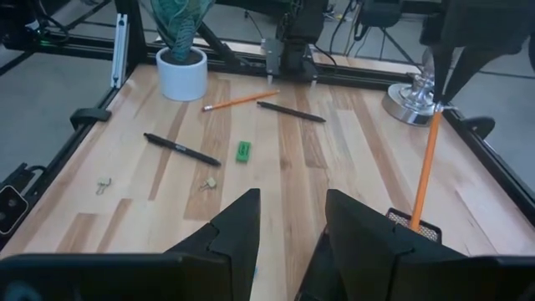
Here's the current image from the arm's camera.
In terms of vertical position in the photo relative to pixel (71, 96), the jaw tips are further down.
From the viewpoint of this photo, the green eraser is 46.4 centimetres away.
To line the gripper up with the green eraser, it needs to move 5.2 centimetres to the left.
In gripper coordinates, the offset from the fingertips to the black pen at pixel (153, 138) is 20.1 centimetres to the left, 8.0 centimetres down and 33.1 centimetres forward.
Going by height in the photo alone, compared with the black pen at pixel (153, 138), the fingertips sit lower.
